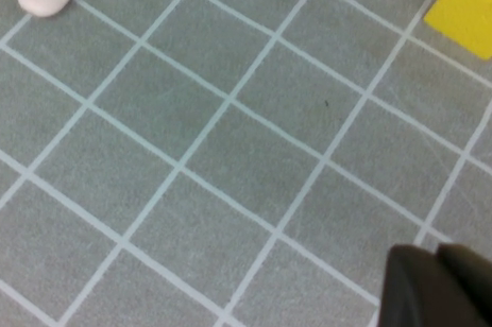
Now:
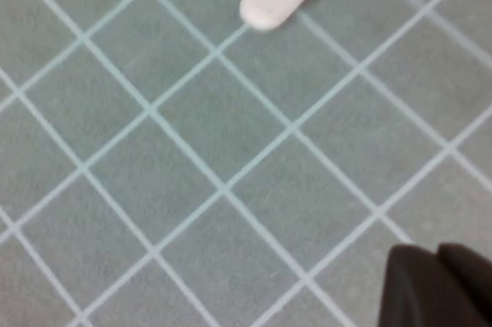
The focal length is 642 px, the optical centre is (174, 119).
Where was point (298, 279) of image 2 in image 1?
[114, 244]
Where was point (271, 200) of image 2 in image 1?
[76, 174]
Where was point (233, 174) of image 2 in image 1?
[34, 157]
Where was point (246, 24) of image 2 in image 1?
[27, 15]
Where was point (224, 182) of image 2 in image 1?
[26, 166]
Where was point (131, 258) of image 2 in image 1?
out of view
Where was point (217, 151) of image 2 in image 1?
[14, 137]
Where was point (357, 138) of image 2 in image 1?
[149, 103]
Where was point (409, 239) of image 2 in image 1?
[210, 185]
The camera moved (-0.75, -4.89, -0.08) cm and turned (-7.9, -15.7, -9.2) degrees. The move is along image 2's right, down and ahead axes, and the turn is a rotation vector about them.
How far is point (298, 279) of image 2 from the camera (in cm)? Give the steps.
In image 1: (114, 244)
Lens distortion: small
Corrected for the turn = (114, 244) rotated by (7.9, 15.7, 9.2) degrees = (278, 158)
Shift in y = 158 - 279 = -121 px
Pixels from centre = 158 - 119 = 39 px
Depth = (focal length * move down - pixels from centre * move ahead) / shift = (642 * (-4.89) - 39 * (-0.08)) / (-121) = (-3139.38 - (-3.12)) / (-121) = -3136.26 / (-121) = 25.9 cm
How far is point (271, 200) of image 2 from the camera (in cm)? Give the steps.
In image 1: (76, 174)
Lens distortion: small
Corrected for the turn = (76, 174) rotated by (7.9, 15.7, 9.2) degrees = (252, 83)
Shift in y = 83 - 200 = -117 px
Pixels from centre = 83 - 119 = -36 px
Depth = (focal length * move down - pixels from centre * move ahead) / shift = (642 * (-4.89) - (-36) * (-0.08)) / (-117) = (-3139.38 - 2.88) / (-117) = -3142.26 / (-117) = 26.9 cm
